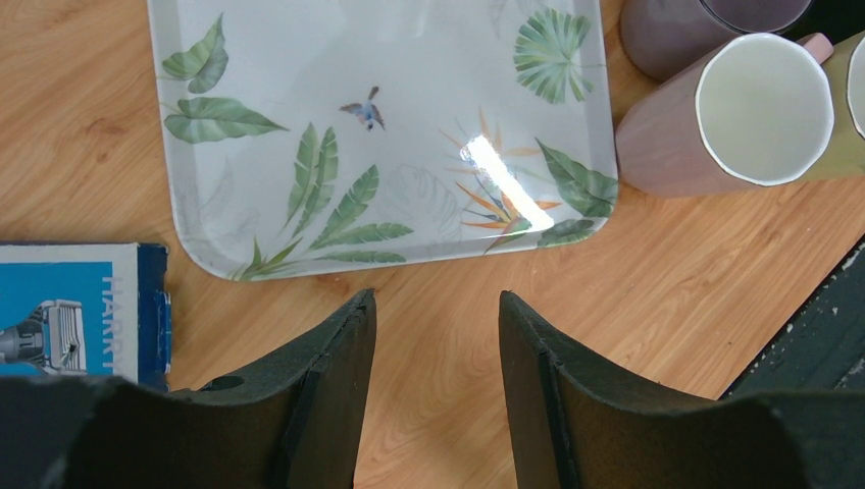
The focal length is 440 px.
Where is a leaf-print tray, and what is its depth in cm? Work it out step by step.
Location: (389, 126)
Edge pixels: (164, 144), (608, 100)
Size in pixels = sqrt((608 - 164)^2 + (144 - 100)^2) = 446 px
Real size ≈ 30.7 cm
Depth = focal length * real size / size in pixels = 440 * 30.7 / 446 = 30.3 cm
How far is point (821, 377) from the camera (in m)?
0.359
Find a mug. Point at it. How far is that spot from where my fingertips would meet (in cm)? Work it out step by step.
Where the fingertips would meet: at (436, 300), depth ≈ 14.9 cm
Mug: at (728, 132), depth ≈ 27.3 cm
Ahead = object depth - fingertip depth = 27.3 - 14.9 = 12.4 cm
Right of the fingertips ≈ 18.2 cm
Down from the fingertips ≈ -9.0 cm
Total distance = sqrt(ahead^2 + right^2 + down^2) = sqrt(12.4^2 + 18.2^2 + (-9.0)^2) = 23.8 cm
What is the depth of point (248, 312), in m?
0.306
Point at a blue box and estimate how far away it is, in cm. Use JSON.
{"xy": [85, 301], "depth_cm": 26.5}
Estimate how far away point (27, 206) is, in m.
0.288
